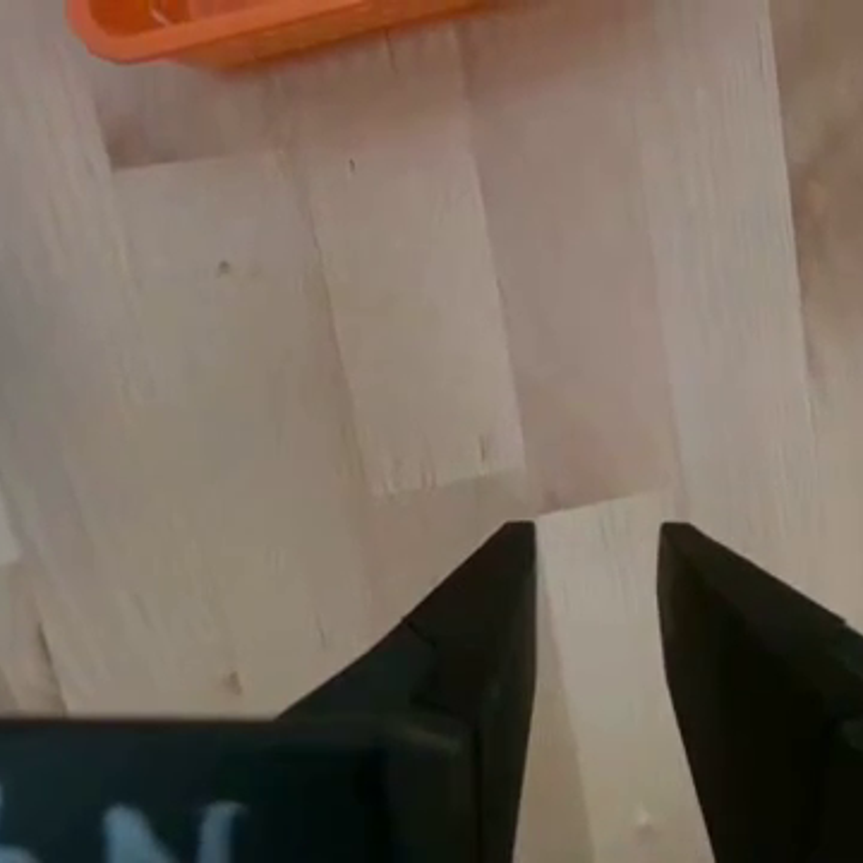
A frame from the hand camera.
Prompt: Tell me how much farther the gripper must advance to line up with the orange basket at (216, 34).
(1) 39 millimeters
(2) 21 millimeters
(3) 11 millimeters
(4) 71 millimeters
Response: 4

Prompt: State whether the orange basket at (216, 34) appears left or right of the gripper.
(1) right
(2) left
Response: 2

